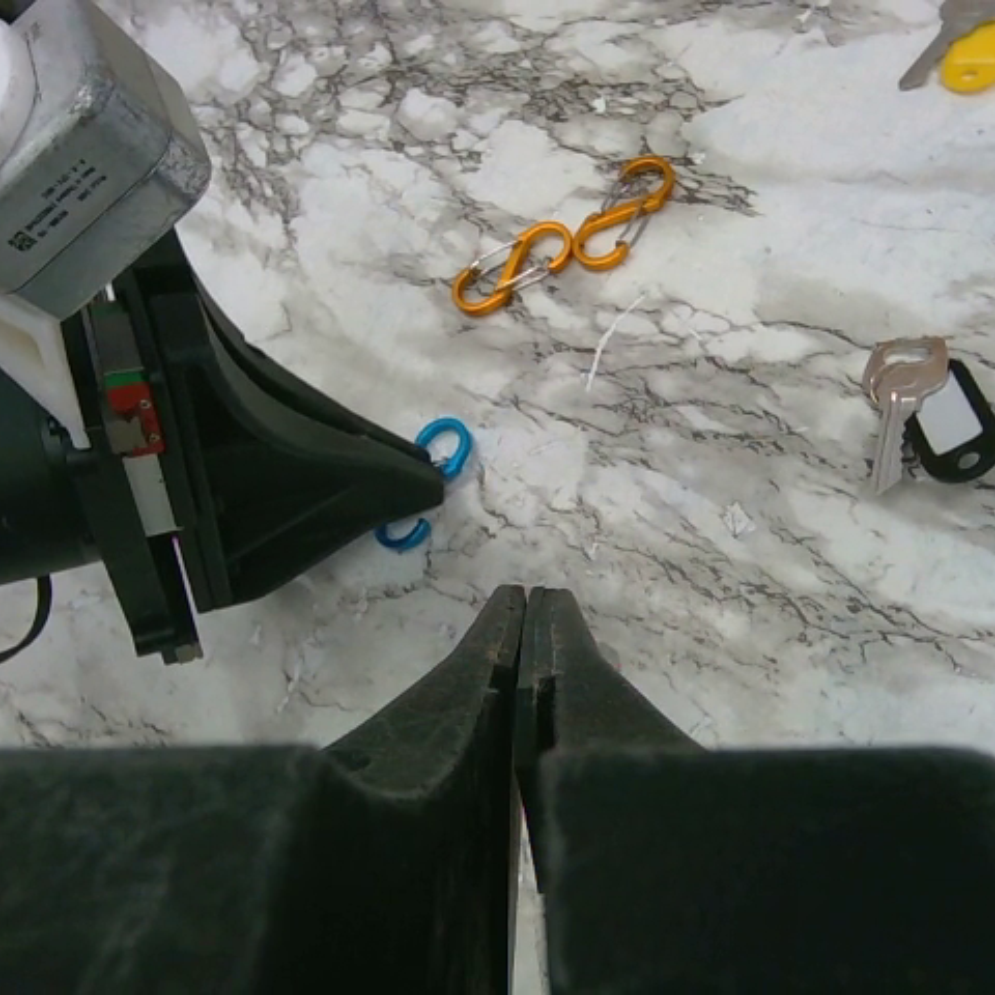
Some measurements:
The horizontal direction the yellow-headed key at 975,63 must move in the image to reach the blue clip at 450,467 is left.
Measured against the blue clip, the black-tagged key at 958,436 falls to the right in the image.
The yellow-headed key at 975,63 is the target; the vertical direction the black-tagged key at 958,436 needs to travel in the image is up.
